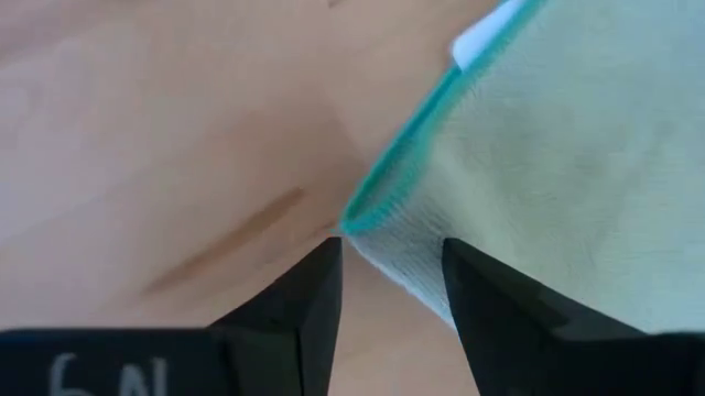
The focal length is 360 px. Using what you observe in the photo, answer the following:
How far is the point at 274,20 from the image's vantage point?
0.120m

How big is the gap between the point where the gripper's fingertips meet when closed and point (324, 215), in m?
0.031

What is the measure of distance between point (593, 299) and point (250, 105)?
6.16 inches

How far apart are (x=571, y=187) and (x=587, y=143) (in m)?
0.019

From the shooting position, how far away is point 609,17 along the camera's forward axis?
139 mm

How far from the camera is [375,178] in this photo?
0.129m

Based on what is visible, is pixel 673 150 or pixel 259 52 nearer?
pixel 259 52

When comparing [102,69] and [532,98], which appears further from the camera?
[532,98]

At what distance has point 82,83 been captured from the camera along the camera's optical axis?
11.1cm

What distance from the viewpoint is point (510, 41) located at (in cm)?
13.3

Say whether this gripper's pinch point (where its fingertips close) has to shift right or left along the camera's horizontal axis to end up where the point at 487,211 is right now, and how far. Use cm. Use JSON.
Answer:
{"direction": "right", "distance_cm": 4.0}

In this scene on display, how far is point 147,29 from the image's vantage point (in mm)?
113

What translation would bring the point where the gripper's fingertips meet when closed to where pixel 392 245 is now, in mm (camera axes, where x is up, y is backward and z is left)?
(2, -13, -3)

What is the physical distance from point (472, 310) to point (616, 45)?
0.128 meters

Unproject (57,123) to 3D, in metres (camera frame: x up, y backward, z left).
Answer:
(0.023, -0.111, 0.092)

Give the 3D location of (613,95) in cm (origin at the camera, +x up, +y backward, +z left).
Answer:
(4.1, -14.2, -10.5)

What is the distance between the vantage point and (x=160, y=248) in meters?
0.120

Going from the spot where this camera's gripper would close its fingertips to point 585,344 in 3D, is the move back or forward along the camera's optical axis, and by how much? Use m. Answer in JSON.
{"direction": "back", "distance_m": 0.057}

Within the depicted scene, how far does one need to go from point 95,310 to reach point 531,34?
0.184m

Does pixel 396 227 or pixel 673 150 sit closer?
pixel 396 227

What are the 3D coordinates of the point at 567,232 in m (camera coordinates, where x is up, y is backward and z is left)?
(-0.014, -0.143, -0.087)

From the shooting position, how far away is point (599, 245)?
14.6 centimetres

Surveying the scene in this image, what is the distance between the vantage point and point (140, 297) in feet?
0.393

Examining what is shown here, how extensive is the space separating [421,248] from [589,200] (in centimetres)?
7.7

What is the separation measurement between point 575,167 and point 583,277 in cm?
4.6
